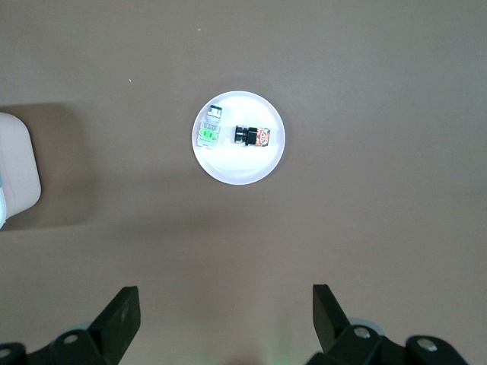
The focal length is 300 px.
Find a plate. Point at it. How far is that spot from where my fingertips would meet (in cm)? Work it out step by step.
Where the fingertips would meet: pixel (225, 290), depth: about 16.4 cm
Plate: pixel (236, 163), depth: about 60.6 cm
Forward = object depth - fingertip depth = 60.6 - 16.4 = 44.2 cm
Right of the fingertips: about -0.8 cm
Down from the fingertips: about -10.1 cm
Straight-line distance = sqrt(forward^2 + right^2 + down^2) = sqrt(44.2^2 + (-0.8)^2 + (-10.1)^2) = 45.3 cm
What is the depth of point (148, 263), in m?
0.648
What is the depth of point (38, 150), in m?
0.601
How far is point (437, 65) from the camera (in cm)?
57.1
